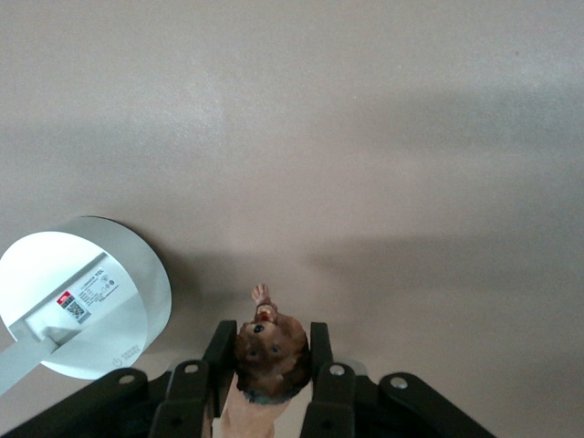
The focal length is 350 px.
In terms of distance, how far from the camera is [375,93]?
215 millimetres

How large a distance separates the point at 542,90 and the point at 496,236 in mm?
90

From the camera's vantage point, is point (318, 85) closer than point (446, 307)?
Yes

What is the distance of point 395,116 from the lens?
217 millimetres

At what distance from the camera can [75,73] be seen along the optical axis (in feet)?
0.77

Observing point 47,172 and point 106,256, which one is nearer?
point 106,256

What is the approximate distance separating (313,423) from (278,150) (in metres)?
0.18

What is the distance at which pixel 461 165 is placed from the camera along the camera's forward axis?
220 mm

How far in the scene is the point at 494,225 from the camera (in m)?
0.23

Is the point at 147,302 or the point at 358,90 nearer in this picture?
the point at 358,90

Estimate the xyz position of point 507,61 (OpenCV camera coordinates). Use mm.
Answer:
(122, -93, 201)

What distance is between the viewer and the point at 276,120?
22.7 cm

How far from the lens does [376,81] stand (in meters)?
0.21

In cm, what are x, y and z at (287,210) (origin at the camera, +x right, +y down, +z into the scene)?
(-0.5, -0.9, 24.3)

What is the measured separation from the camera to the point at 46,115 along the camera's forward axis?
247 mm

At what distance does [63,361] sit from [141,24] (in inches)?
9.86

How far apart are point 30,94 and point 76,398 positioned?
0.764ft
